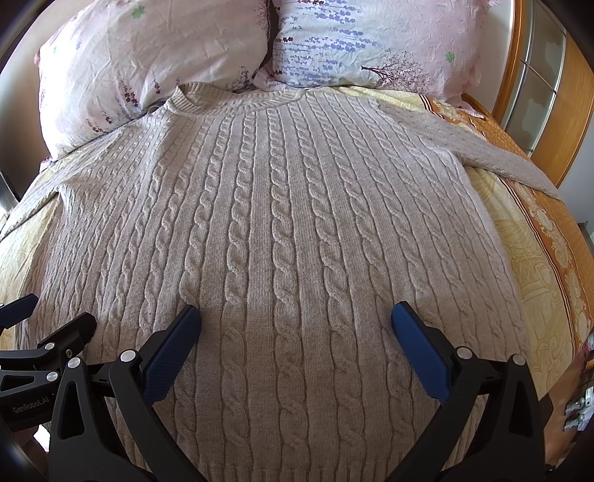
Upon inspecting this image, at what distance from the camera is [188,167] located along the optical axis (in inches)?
7.92

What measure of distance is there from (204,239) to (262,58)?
35.1 centimetres

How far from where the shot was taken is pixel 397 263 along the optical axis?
0.469 ft

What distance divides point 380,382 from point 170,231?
0.541 feet

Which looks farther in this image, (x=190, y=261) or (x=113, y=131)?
(x=113, y=131)

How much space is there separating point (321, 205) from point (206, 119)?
8.58 inches

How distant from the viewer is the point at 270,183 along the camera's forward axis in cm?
18.9

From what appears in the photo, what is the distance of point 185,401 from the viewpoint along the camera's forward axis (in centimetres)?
8.8

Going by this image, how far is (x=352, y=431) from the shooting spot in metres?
0.084

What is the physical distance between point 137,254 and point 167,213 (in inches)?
1.59

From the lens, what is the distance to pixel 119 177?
0.190 m

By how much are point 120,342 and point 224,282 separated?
0.079m

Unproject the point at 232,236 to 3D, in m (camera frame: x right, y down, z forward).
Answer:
(-0.042, -0.005, 0.151)

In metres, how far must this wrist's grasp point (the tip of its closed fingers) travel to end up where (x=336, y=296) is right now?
0.023

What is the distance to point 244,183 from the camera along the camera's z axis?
0.610ft

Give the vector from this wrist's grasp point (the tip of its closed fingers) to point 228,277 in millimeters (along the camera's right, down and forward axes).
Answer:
(-41, -16, 4)

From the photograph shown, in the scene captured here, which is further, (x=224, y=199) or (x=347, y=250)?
(x=224, y=199)

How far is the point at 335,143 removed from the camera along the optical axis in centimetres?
22.9

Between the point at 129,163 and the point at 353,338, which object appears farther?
the point at 129,163

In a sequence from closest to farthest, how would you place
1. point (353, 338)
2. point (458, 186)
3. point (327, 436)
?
point (327, 436) < point (353, 338) < point (458, 186)

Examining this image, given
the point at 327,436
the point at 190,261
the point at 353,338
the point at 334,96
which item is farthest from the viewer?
the point at 334,96

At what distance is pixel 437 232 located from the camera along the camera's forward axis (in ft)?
0.526

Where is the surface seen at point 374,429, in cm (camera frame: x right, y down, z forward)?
(4.0, 9.5, 8.3)

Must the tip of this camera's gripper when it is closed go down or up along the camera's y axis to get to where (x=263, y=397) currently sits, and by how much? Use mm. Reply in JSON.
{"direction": "down", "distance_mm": 40}

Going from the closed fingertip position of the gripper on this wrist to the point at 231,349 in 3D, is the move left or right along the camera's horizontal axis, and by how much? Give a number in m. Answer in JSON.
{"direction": "left", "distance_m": 0.035}

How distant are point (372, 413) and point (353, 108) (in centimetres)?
34.3

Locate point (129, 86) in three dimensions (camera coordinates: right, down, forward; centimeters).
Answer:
(-26.4, -25.1, 22.6)
